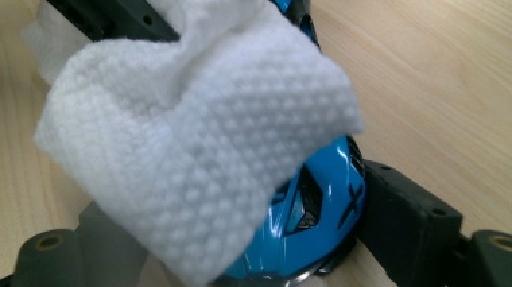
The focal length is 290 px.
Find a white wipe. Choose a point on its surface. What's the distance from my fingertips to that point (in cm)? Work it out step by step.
Where the fingertips would meet: pixel (251, 183), depth ≈ 11.2 cm
White wipe: pixel (183, 123), depth ≈ 7.4 cm
Forward = object depth − fingertip depth = 7.4 − 11.2 = -3.8 cm
Right of the fingertips ≈ -2.0 cm
Down from the fingertips ≈ -1.8 cm
Distance = √(forward² + right² + down²) = √((-3.8)² + (-2.0)² + (-1.8)²) = 4.7 cm
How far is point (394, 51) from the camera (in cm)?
15.1
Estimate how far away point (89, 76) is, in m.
0.082
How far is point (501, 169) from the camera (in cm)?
11.7
